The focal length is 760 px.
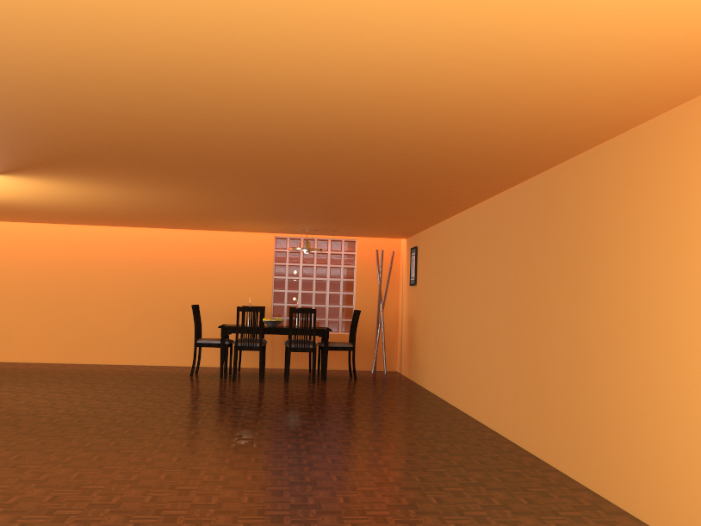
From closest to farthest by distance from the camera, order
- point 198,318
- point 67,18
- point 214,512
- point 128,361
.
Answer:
1. point 67,18
2. point 214,512
3. point 198,318
4. point 128,361

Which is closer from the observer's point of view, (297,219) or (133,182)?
(133,182)

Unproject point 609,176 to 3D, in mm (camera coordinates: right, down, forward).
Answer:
(1252, -417, 3666)

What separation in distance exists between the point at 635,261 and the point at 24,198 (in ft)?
18.0

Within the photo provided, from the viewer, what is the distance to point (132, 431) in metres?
4.99

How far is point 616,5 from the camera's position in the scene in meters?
2.06

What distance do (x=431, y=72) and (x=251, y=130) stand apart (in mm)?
1304

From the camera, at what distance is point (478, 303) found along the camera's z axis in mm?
6032

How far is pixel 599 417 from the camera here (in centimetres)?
367

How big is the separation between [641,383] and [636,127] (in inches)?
44.6

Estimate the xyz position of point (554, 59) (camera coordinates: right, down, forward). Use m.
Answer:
(0.68, -0.68, 2.53)

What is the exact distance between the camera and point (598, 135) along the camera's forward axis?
3601 millimetres

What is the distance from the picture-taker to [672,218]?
3.05 metres

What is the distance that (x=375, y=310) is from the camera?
10053 millimetres

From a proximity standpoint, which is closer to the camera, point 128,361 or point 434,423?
point 434,423

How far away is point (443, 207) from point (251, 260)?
4052mm

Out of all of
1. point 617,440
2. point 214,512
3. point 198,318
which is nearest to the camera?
point 214,512

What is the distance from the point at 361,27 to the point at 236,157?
92.1 inches

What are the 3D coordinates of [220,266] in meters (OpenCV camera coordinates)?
(-1.67, 0.04, 9.90)

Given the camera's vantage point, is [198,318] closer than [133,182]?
No

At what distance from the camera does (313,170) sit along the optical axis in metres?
4.85

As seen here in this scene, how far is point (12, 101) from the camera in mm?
3380

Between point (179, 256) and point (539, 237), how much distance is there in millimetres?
6202
